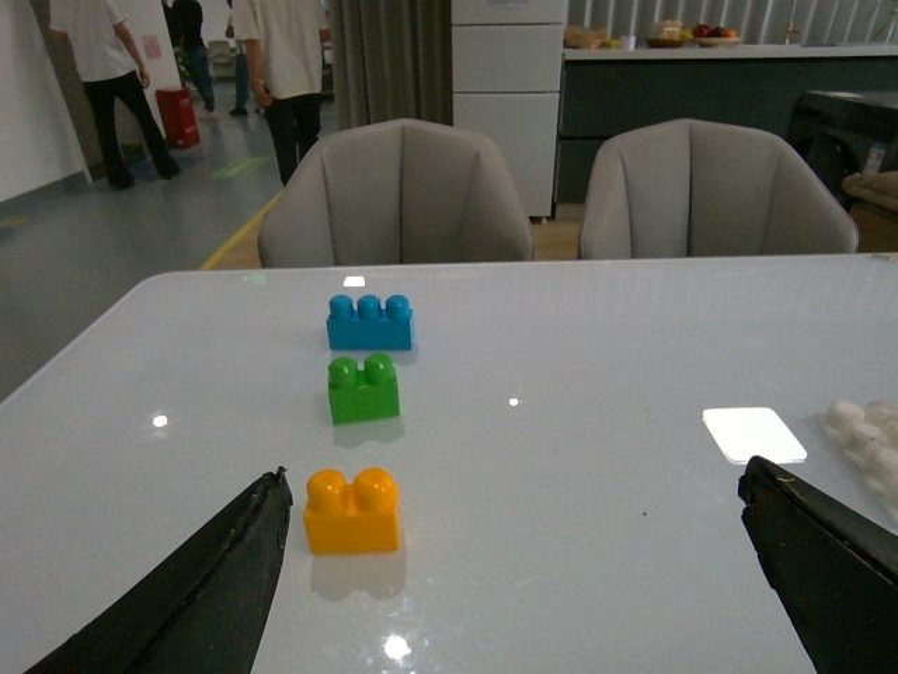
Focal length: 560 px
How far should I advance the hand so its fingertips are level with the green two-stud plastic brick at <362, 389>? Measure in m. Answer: 0.345
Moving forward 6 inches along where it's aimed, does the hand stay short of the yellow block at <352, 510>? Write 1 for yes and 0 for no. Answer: 1
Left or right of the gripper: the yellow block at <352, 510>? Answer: left
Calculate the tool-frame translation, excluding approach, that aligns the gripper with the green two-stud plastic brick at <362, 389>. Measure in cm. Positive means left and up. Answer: (8.7, -22.1)
